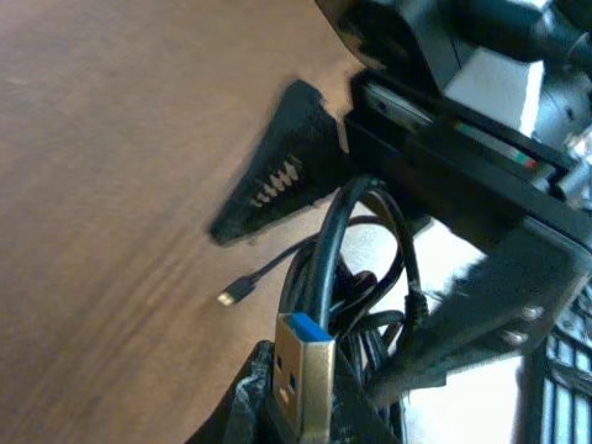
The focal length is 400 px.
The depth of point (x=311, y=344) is 7.2 centimetres.
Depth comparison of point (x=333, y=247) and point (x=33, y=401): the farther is point (x=33, y=401).
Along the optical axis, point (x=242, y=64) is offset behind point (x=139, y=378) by 17.5 centimetres.
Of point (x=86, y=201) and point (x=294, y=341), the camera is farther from point (x=86, y=201).
